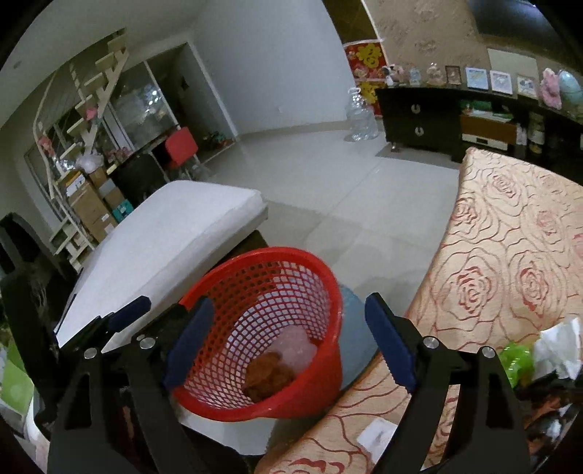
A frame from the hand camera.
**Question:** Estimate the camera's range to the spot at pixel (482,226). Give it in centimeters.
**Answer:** 23.7 centimeters

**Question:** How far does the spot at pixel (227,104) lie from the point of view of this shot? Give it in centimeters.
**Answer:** 299.5 centimeters

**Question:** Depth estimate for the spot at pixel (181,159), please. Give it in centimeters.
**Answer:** 202.3 centimeters

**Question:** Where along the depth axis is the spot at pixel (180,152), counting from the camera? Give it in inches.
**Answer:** 79.0 inches

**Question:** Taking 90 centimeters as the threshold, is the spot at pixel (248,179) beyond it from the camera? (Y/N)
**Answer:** Y

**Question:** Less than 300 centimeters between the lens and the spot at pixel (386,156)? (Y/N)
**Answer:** Y

